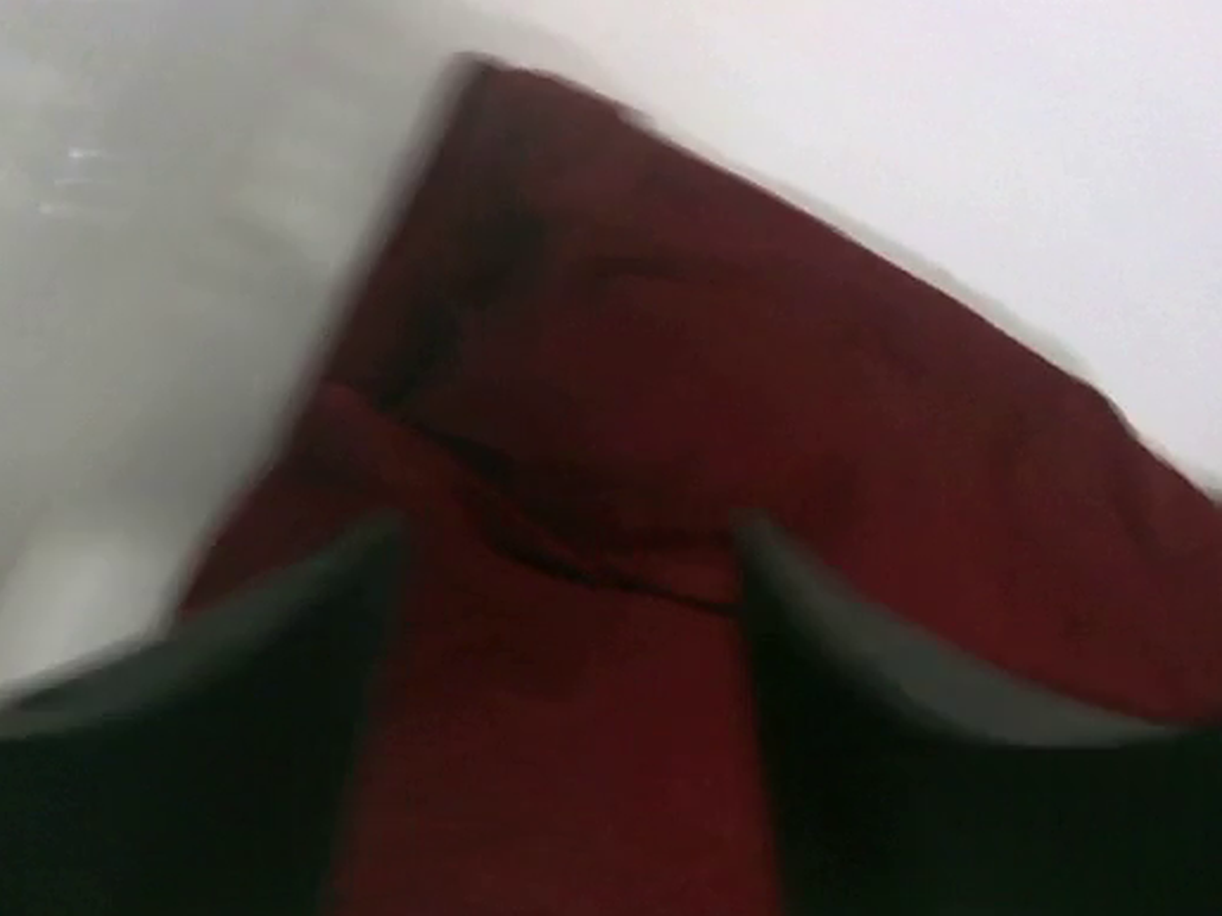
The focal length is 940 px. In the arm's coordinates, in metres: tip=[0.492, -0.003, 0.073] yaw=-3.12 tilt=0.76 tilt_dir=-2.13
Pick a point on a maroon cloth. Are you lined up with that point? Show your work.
Maroon cloth: pixel (603, 352)
Spot straight below the gripper: (445, 436)
Offset right in the picture ~ 0.036 m
Offset up in the picture ~ 0.015 m
Picture right, in the arm's axes = (cos(yaw), sin(yaw)) = (cos(-3.12), sin(-3.12)) = (-1.000, -0.022)
Picture up, in the arm's axes = (-sin(yaw), cos(yaw)) = (0.022, -1.000)
Move = offset right * picture right + offset up * picture up = 0.036 * (-1.000, -0.022) + 0.015 * (0.022, -1.000) = (-0.036, -0.016) m
New position = tip + move = (0.492, -0.003) + (-0.036, -0.016) = (0.456, -0.019) m
Distance to move = sqrt((-0.036)**2 + (-0.016)**2) = 0.039 m
Lined up (within 0.02 m)? 0.039 >= 0.02, so no
